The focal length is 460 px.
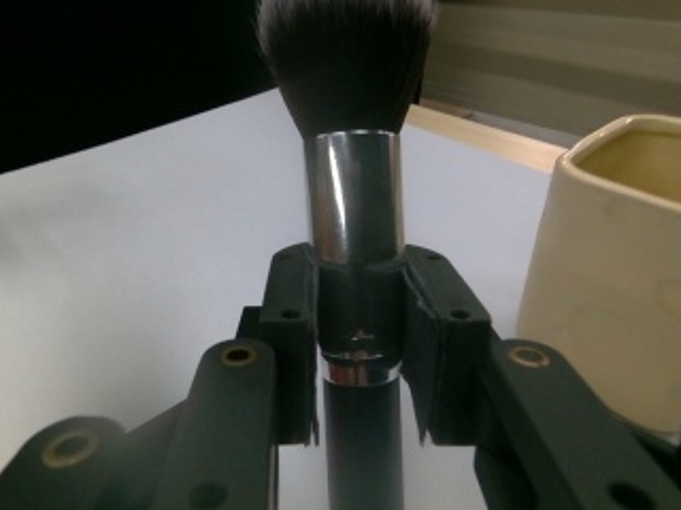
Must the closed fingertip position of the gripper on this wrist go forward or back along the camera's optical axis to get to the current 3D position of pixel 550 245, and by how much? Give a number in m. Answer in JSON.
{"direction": "forward", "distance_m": 0.087}

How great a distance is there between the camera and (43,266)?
33.2 cm

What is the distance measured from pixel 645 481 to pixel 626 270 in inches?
5.97

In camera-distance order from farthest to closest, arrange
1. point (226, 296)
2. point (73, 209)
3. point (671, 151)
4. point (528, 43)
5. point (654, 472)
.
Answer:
point (528, 43) > point (73, 209) > point (226, 296) > point (671, 151) > point (654, 472)

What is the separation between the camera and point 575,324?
205 mm

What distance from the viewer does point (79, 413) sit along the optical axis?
0.746 ft

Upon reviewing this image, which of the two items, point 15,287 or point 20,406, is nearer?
point 20,406

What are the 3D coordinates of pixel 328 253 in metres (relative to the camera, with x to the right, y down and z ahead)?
(-0.002, 0.000, 0.081)

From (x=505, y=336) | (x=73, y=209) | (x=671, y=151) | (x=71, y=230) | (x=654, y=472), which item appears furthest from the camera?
(x=73, y=209)

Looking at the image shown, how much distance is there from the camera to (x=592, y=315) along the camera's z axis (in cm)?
19.6

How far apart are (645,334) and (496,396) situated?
0.152 meters

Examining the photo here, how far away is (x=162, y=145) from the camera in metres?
0.503

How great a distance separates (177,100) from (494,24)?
1039 mm

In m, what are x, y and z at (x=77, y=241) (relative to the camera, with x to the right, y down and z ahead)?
(-0.209, -0.011, 0.355)

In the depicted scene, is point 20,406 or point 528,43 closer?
point 20,406

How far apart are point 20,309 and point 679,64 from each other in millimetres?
1481

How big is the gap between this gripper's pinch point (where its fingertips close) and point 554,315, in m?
0.138

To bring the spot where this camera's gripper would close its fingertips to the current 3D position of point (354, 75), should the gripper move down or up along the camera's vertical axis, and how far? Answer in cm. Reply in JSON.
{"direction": "up", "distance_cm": 3.8}

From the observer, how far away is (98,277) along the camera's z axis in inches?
12.50

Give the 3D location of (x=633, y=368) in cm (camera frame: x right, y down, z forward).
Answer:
(11.8, 4.6, 19.3)

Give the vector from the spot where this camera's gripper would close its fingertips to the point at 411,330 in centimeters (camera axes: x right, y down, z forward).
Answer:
(1.0, 0.7, -3.2)

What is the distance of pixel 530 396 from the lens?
60 millimetres

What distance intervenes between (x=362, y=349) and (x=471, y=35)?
1698 millimetres

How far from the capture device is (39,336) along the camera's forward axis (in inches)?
10.75

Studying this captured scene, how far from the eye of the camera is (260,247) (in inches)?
13.21

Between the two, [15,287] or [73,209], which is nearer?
[15,287]

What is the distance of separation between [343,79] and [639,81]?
149.3 centimetres
